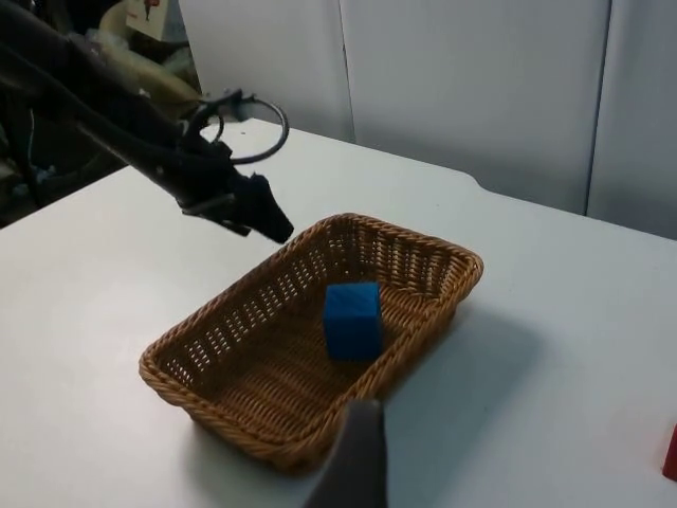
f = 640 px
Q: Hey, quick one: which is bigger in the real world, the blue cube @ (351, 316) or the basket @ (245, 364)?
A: basket
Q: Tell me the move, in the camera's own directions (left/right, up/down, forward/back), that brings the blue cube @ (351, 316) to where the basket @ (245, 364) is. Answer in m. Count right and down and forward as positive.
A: (-0.101, 0.049, 0.043)
